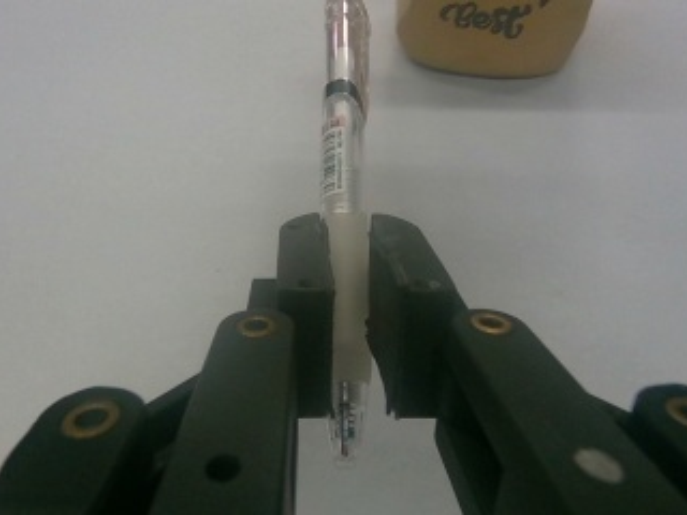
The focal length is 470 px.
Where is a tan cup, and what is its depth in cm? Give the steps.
Position in the image: (494, 35)
Edges: (400, 39), (578, 39)
Apparent span = 578 - 400 = 178 px
Physical span ~ 7.3 cm
Depth = focal length * physical span / apparent span = 470 * 7.3 / 178 = 19.3 cm
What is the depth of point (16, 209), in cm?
21.4
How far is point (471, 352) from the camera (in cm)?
6.9
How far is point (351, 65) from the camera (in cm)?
12.8
